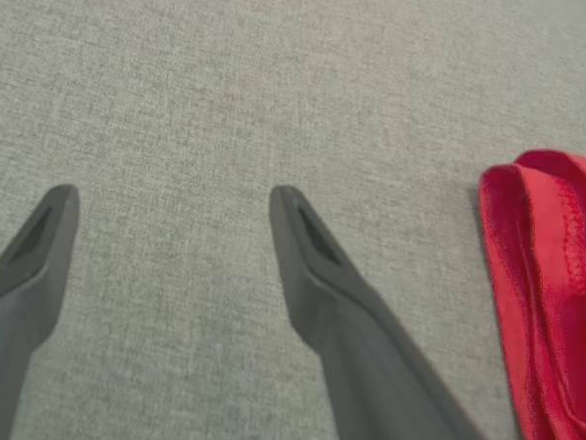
Prompt: From the camera, how far is point 160,112?
Response: 149mm.

Prompt: Is point 55,422 nearer to the camera than point 462,291, or the other way round?
Response: Point 55,422.

Prompt: Give me the difference in range between point 571,82 and point 10,23, the first being farther.
Response: 119mm.

Prompt: Tell me the distance between the camera and point 274,362.
Response: 128mm.

Prompt: Where along the depth axis is point 172,430, counting from the camera?
Response: 111mm.

Prompt: Any idea how far point 571,82 is from point 160,112?
Response: 204mm.

